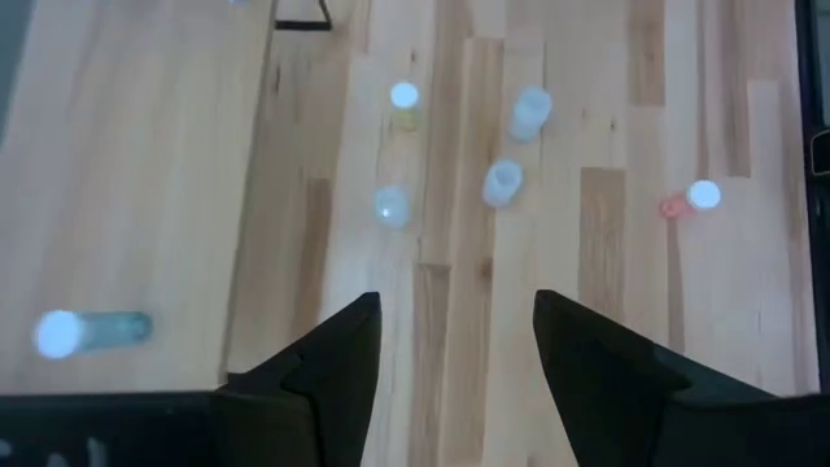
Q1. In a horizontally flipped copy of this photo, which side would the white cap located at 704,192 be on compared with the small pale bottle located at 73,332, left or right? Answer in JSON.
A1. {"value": "left"}

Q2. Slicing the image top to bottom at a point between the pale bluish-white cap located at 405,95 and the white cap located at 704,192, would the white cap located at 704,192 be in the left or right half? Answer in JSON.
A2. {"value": "right"}

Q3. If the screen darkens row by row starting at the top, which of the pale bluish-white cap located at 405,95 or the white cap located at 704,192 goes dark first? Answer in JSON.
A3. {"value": "the pale bluish-white cap"}

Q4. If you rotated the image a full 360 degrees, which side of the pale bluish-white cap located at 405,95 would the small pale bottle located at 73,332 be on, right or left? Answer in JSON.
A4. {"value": "left"}

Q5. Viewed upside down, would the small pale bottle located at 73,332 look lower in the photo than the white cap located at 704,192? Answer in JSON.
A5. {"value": "no"}

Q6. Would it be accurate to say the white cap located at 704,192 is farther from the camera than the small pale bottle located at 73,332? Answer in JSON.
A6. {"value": "yes"}

